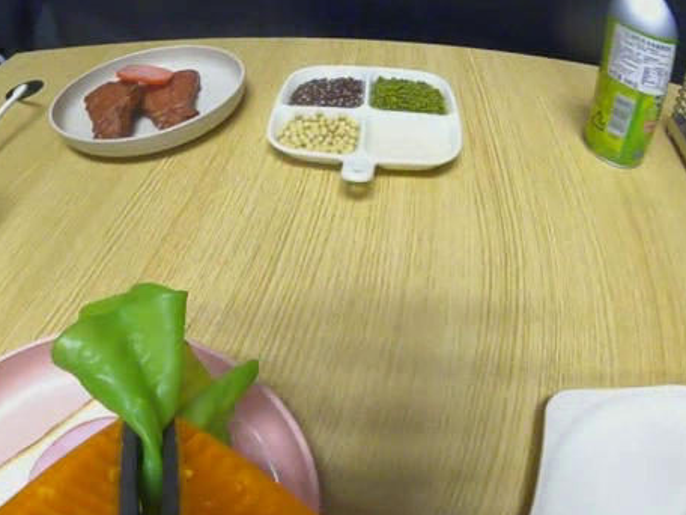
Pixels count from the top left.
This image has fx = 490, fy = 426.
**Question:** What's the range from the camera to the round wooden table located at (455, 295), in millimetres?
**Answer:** 299 millimetres from the camera.

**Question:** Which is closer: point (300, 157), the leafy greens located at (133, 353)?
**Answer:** That's the leafy greens located at (133, 353).

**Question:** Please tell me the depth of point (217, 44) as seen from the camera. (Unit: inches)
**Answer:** Its depth is about 22.5 inches.

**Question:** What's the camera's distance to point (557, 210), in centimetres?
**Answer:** The camera is 34.8 centimetres from point (557, 210).

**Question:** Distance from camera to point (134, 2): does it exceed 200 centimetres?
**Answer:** no

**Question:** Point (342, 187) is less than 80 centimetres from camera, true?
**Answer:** yes

